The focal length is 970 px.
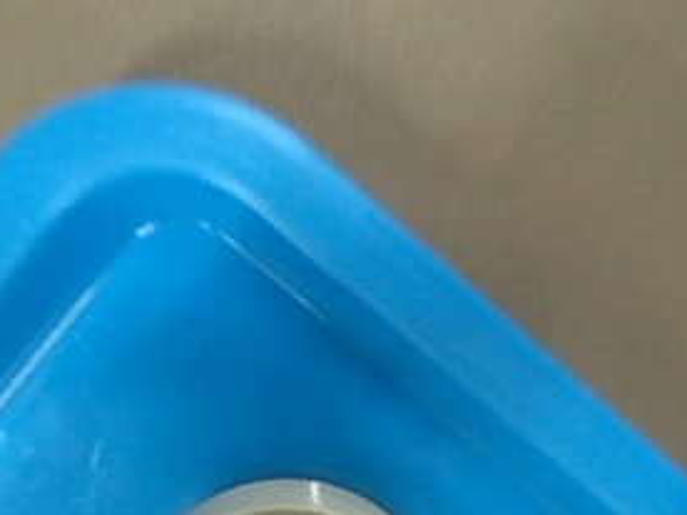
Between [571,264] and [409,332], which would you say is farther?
[571,264]

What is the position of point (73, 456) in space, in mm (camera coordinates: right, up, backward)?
(-54, -40, -192)

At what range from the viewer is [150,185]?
16.3 cm

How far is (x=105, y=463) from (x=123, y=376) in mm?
19

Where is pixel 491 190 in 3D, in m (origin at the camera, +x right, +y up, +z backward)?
(0.030, 0.013, -0.192)

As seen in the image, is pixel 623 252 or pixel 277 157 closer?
pixel 277 157

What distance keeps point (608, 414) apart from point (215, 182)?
0.078m

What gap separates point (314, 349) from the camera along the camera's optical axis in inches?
7.55

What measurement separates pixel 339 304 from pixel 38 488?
73 mm

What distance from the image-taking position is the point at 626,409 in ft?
0.654

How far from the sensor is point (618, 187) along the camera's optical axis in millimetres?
193

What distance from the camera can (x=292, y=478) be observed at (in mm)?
195

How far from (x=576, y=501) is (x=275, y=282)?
7.3cm

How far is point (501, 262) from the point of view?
194 millimetres

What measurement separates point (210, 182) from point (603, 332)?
8.9 centimetres

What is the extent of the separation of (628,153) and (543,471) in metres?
0.066

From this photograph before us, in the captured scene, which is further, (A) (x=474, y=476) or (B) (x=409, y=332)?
(A) (x=474, y=476)

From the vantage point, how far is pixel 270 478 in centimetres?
19.5

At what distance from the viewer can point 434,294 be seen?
0.529ft

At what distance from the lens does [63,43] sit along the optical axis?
0.185 meters

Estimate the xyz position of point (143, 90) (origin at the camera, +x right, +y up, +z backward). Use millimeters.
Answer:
(-30, 25, -153)
